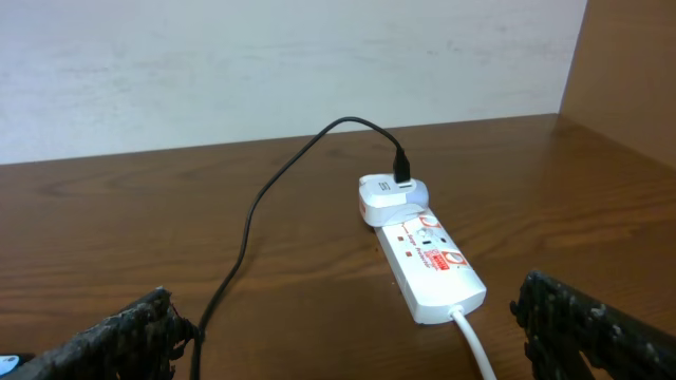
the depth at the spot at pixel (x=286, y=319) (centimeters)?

28.7 centimeters

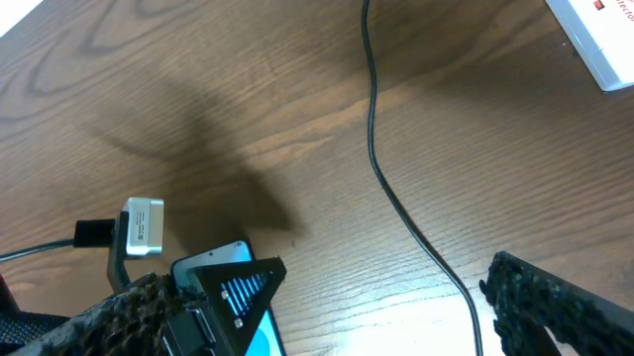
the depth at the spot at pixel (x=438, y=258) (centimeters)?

27.4 centimeters

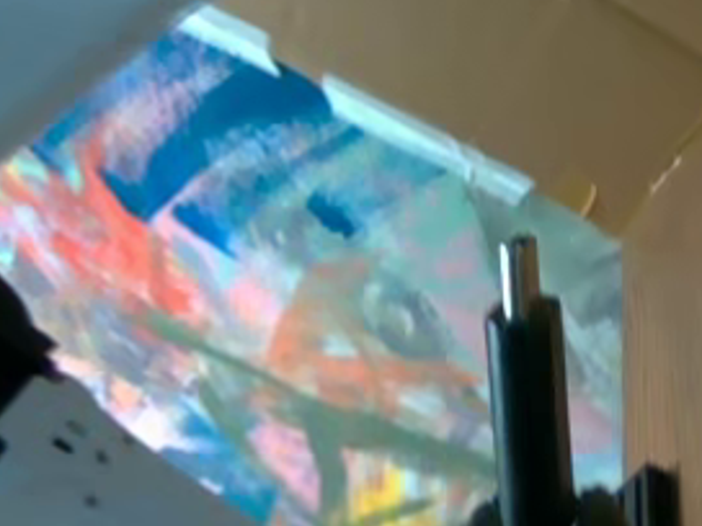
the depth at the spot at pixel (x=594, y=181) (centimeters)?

82.7 centimeters

